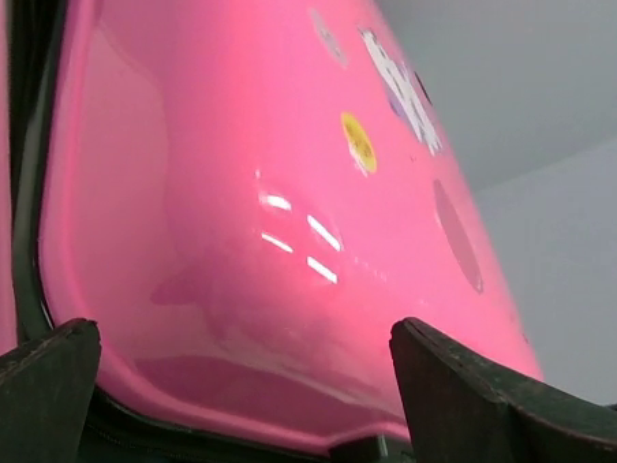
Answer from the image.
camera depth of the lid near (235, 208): 0.16 m
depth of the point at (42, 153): 0.19 m
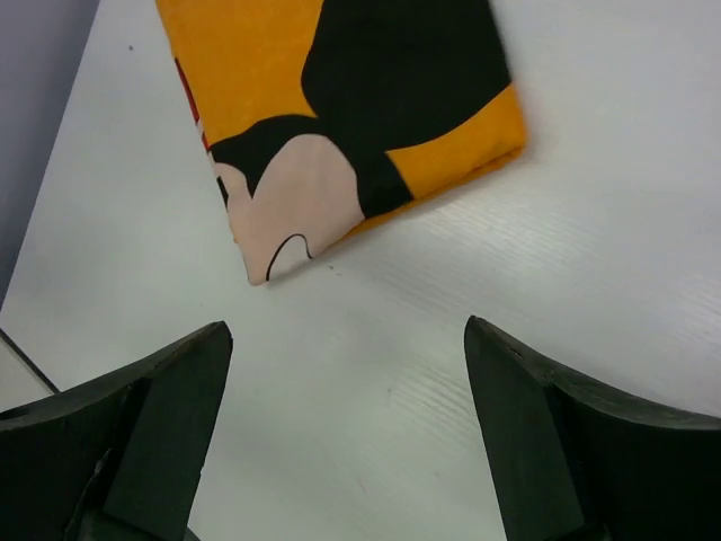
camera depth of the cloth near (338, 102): 0.29 m
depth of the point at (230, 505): 0.33 m
